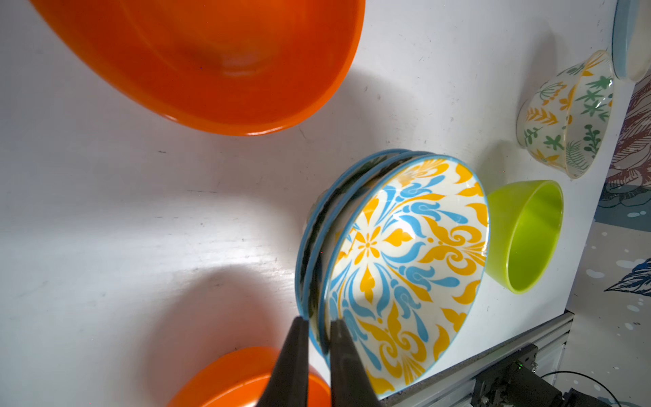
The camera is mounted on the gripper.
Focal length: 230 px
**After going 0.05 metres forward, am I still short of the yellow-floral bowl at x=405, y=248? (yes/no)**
yes

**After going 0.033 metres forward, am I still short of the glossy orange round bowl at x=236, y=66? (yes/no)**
yes

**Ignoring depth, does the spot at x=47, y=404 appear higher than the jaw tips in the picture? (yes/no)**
no

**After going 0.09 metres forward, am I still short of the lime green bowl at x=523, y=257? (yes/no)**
yes

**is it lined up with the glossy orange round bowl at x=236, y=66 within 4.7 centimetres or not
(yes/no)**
no

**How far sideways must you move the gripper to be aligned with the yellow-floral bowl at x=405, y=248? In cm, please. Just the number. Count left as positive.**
-6.1

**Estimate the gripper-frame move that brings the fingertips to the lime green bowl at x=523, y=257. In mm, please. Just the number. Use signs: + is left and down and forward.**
(-233, 88, 144)

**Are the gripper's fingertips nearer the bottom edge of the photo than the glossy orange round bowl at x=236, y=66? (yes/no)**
yes

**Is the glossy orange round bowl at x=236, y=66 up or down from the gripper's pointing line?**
up

